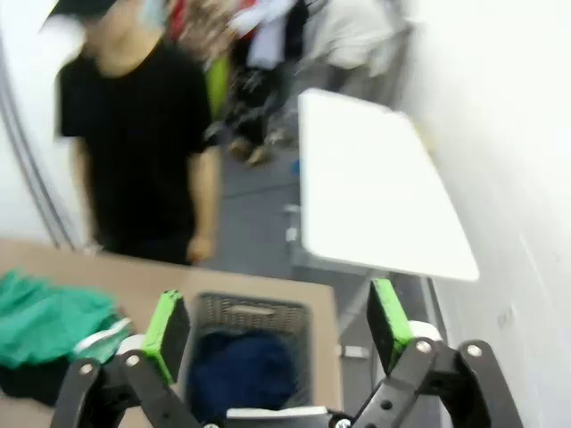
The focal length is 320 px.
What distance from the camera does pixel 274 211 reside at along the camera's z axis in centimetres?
226.2

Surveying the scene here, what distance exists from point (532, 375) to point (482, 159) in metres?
1.19

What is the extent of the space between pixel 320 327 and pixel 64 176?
56.48 inches

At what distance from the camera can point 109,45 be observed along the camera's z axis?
0.54m

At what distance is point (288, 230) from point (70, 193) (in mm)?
1372

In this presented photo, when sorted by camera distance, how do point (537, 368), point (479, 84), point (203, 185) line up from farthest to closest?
point (479, 84) > point (537, 368) > point (203, 185)

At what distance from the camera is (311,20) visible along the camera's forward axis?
2.06 metres

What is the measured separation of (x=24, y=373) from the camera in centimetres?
44.3

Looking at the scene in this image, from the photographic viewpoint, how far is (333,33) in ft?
8.30

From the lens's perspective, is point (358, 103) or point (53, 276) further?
point (358, 103)

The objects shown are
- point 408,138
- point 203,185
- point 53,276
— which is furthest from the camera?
point 408,138

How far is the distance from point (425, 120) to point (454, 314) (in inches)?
59.09

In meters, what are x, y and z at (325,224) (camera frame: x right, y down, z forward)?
(0.117, 0.004, 0.958)

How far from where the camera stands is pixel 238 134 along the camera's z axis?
8.553 ft

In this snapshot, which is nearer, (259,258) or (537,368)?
(537,368)

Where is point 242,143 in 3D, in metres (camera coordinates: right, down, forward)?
(-0.355, -0.650, 2.591)

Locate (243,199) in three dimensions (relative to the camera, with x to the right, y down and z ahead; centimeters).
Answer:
(-30.3, -16.7, 230.2)

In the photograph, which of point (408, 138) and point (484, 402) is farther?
point (408, 138)

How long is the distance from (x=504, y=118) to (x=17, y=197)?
237.9 cm

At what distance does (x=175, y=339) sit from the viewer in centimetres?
11.6

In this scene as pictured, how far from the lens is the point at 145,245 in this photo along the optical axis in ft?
2.91

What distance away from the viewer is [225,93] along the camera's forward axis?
93.21 inches

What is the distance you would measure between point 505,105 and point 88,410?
191.3cm
